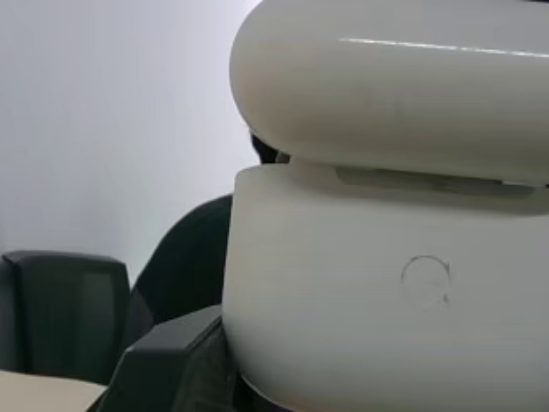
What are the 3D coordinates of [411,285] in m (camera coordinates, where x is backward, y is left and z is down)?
(-0.085, -0.017, 0.010)

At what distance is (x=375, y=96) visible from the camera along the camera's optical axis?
0.079m

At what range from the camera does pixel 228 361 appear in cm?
9.4

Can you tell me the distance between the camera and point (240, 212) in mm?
95

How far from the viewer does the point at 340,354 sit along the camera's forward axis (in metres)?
0.086

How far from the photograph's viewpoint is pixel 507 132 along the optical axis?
0.078m

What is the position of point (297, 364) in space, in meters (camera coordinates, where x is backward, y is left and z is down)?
(-0.088, -0.003, 0.020)

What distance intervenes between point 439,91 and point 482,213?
0.67 inches

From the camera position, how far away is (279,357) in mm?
88

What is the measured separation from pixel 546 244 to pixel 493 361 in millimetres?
16

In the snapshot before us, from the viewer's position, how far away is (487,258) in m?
0.083

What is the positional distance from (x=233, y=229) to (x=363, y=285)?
20 mm

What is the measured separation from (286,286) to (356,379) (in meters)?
0.015

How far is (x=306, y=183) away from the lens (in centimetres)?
9.0

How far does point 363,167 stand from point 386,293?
0.052 feet

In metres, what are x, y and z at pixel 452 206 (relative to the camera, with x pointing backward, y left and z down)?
(-0.085, -0.022, 0.000)

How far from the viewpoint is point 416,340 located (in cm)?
8.4
